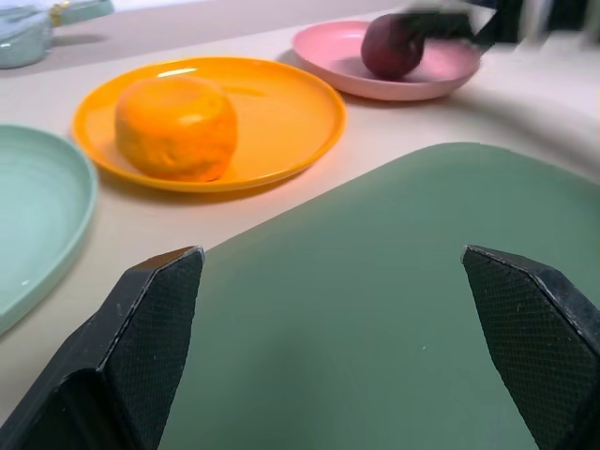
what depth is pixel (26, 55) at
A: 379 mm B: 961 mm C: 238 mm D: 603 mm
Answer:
A
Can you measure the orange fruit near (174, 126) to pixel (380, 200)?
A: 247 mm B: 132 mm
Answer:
B
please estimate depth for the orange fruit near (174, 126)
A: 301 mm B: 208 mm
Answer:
B
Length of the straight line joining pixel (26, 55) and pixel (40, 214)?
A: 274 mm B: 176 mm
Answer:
A
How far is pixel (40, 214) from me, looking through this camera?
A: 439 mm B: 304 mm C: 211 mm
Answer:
C
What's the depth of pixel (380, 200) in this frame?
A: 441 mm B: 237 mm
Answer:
B
